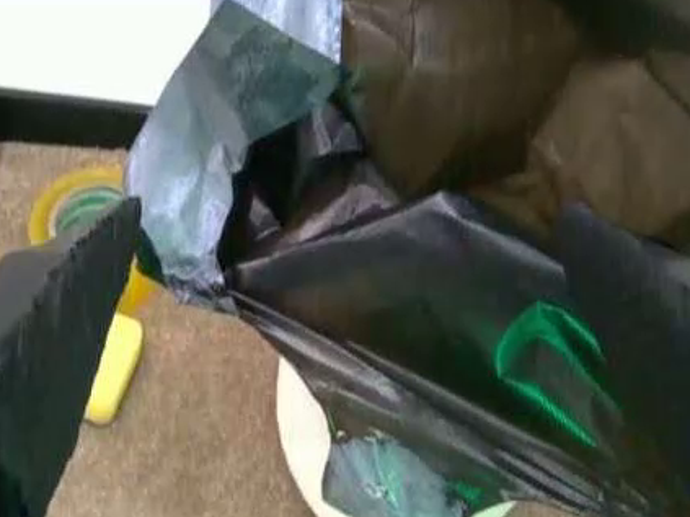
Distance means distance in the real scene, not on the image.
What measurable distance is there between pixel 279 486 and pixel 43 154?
0.397 meters

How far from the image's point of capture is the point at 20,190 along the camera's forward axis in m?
0.541

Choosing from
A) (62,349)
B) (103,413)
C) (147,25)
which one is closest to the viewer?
(62,349)

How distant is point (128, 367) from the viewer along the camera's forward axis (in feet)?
1.455

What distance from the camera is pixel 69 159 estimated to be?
58.3 cm

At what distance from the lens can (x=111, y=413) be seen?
426 mm

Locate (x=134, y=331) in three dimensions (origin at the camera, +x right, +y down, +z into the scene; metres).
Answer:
(-0.187, 0.049, 0.458)

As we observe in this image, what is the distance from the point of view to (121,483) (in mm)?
411

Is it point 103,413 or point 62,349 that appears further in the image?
point 103,413

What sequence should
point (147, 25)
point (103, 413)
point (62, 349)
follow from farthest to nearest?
point (147, 25)
point (103, 413)
point (62, 349)

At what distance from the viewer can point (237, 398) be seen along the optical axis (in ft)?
1.568

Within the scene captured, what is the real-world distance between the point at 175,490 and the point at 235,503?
49 millimetres

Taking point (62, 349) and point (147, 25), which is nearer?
point (62, 349)

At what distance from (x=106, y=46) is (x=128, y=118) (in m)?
0.068

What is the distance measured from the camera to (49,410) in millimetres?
82

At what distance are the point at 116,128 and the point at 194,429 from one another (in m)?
0.297

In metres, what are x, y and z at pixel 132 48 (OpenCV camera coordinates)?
(-0.230, -0.171, 0.546)

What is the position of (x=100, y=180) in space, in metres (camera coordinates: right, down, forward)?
(-0.252, -0.060, 0.522)

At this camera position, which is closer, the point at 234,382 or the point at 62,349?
the point at 62,349

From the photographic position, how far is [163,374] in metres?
0.473

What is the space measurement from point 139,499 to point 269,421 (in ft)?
0.389

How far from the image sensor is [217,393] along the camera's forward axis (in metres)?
0.476

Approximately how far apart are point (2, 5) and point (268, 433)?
16.41 inches
